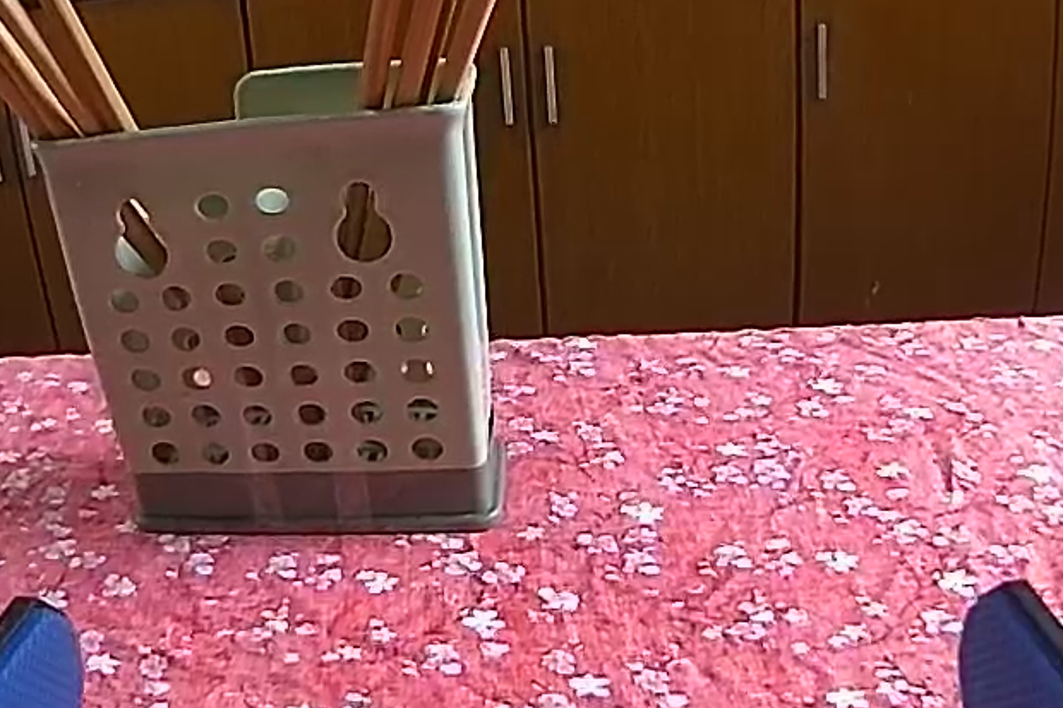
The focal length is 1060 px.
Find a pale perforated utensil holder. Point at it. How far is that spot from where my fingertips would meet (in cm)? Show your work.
Where the fingertips would meet: pixel (531, 590), depth: about 12.9 cm
Pale perforated utensil holder: pixel (290, 379), depth: about 32.4 cm
Forward = object depth - fingertip depth = 32.4 - 12.9 = 19.5 cm
Right of the fingertips: about -7.3 cm
Down from the fingertips: about -1.1 cm
Total distance = sqrt(forward^2 + right^2 + down^2) = sqrt(19.5^2 + (-7.3)^2 + (-1.1)^2) = 20.9 cm
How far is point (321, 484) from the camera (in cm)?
34.0
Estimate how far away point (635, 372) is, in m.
0.44
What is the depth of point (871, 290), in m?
1.55
